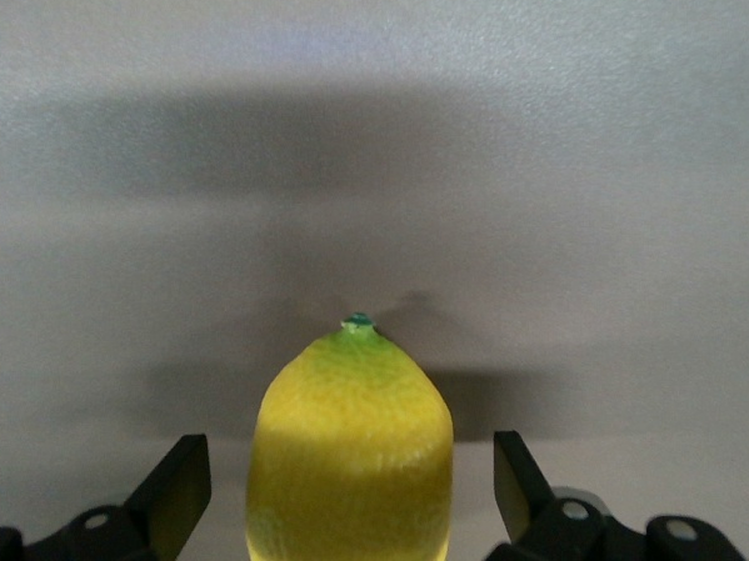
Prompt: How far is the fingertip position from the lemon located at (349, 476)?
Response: The distance from the fingertips to the lemon is 4.9 cm.

